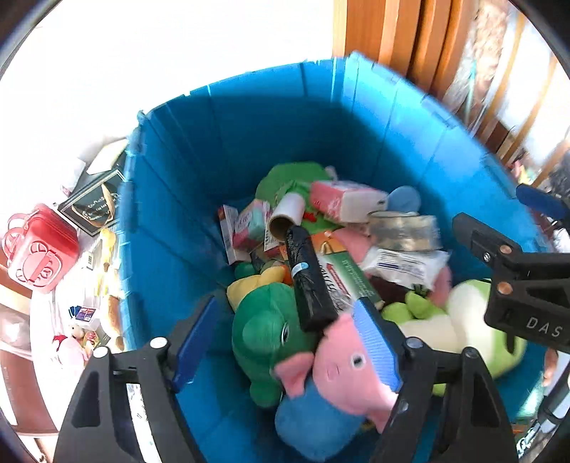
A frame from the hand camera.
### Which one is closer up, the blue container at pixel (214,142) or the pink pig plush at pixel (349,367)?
pink pig plush

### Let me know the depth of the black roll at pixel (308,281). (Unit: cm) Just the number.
22.0

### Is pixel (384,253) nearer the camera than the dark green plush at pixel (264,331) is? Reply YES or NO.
NO

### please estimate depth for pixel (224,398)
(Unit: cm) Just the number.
15.6

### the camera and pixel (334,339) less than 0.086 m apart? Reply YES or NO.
NO

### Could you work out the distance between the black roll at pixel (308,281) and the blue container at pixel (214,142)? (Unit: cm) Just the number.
31.0

